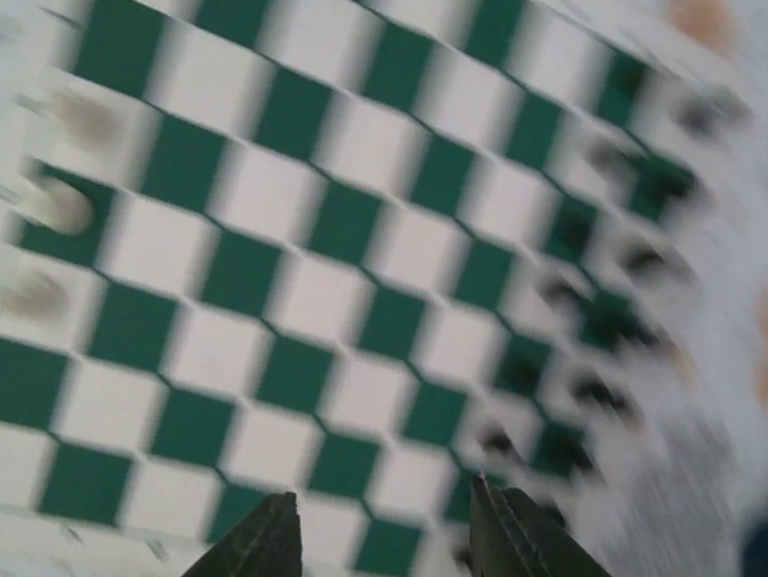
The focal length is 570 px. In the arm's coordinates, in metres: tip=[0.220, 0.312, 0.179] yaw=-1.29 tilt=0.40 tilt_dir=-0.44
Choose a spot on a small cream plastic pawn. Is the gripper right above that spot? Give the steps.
Small cream plastic pawn: pixel (60, 207)
Spot straight below the gripper: (301, 344)
Error right in the picture ≈ -0.097 m
Error up in the picture ≈ 0.063 m
Picture right, in the arm's axes = (cos(yaw), sin(yaw)) = (cos(-1.29), sin(-1.29)) = (0.277, -0.961)
Picture up, in the arm's axes = (-sin(yaw), cos(yaw)) = (0.961, 0.277)
Move = error right × picture right + error up × picture up = -0.097 × (0.277, -0.961) + 0.063 × (0.961, 0.277) = (0.034, 0.111) m
Goal = tip + move = (0.220, 0.312) + (0.034, 0.111) = (0.254, 0.423) m
Length of the move = √(0.034² + 0.111²) = 0.116 m
Lined up (within 0.02 m)? 0.116 ≥ 0.02, so no
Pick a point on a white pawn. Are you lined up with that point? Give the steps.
White pawn: pixel (32, 297)
Spot straight below the gripper: (301, 344)
Error right in the picture ≈ -0.111 m
Error up in the picture ≈ 0.027 m
Picture right, in the arm's axes = (cos(yaw), sin(yaw)) = (cos(-1.29), sin(-1.29)) = (0.277, -0.961)
Picture up, in the arm's axes = (-sin(yaw), cos(yaw)) = (0.961, 0.277)
Move = error right × picture right + error up × picture up = -0.111 × (0.277, -0.961) + 0.027 × (0.961, 0.277) = (-0.005, 0.114) m
Goal = tip + move = (0.220, 0.312) + (-0.005, 0.114) = (0.215, 0.426) m
Length of the move = √((-0.005)² + 0.114²) = 0.114 m
Lined up (within 0.02 m)? 0.114 ≥ 0.02, so no
